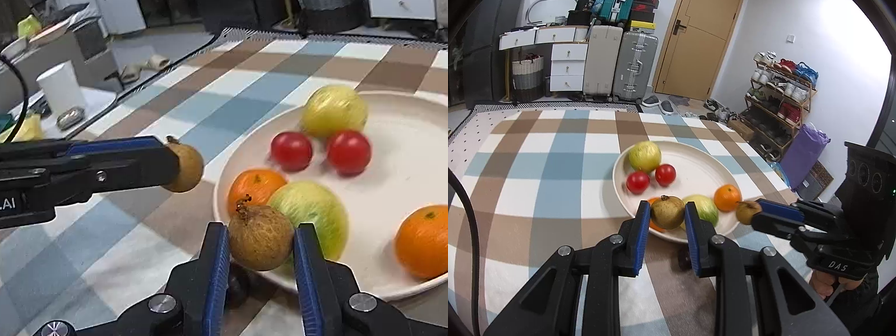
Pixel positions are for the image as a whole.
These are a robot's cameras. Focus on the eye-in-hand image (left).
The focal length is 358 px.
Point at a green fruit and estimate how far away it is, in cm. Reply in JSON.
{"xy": [316, 212], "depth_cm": 18.6}
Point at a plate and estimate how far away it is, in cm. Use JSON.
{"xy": [435, 154], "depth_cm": 26.3}
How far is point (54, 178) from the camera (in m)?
0.134
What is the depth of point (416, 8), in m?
1.690
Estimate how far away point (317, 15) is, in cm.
203.6
